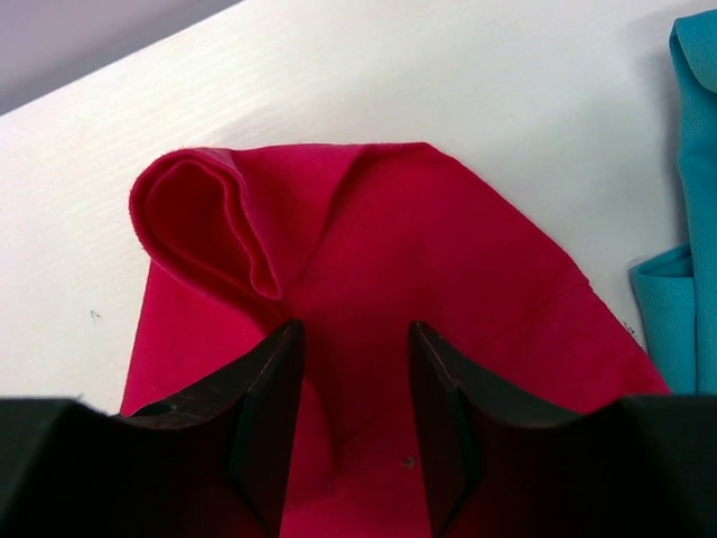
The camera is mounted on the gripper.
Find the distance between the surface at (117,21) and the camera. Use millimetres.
177 millimetres.
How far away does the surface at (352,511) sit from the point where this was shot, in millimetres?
151 millimetres.
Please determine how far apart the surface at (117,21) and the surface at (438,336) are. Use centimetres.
17.7 centimetres.
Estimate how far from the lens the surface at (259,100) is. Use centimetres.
17.3 centimetres.
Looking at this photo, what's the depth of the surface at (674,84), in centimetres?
15.7 centimetres.
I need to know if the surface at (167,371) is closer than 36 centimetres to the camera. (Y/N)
Y.
